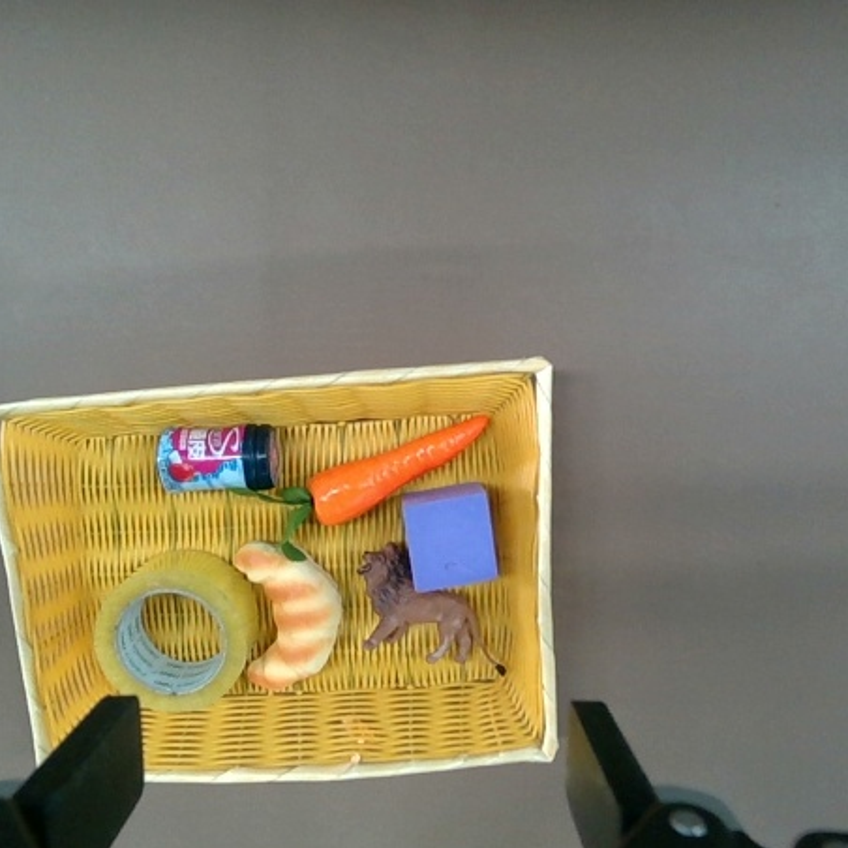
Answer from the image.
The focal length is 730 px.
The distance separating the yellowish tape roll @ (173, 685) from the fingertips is 17.0 in.
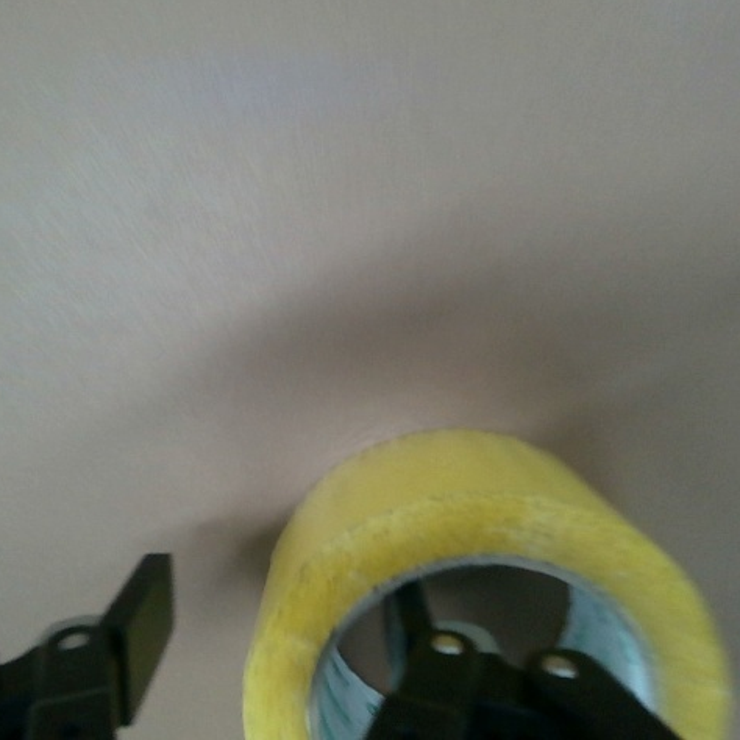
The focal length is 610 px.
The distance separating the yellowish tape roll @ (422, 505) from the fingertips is 2.3 in.
